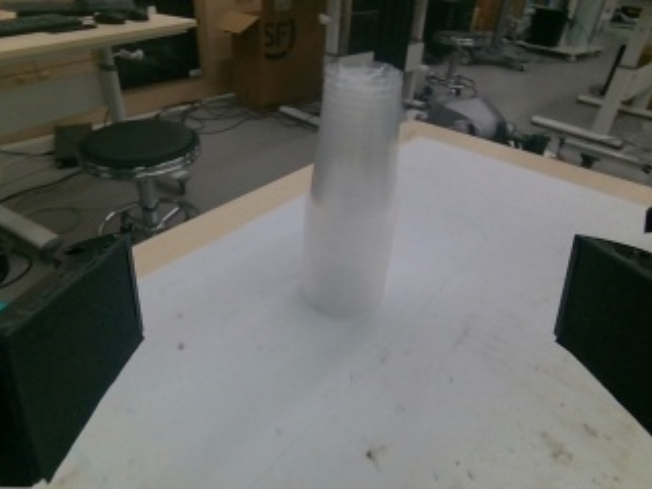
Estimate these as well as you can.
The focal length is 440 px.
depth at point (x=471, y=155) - 0.650 metres
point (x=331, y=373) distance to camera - 0.314 metres
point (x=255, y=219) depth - 0.514 metres
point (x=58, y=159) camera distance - 1.936 metres
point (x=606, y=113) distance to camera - 2.367 metres
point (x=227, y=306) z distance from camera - 0.362 metres
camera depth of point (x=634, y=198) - 0.604 metres
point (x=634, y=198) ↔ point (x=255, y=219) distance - 0.503 metres
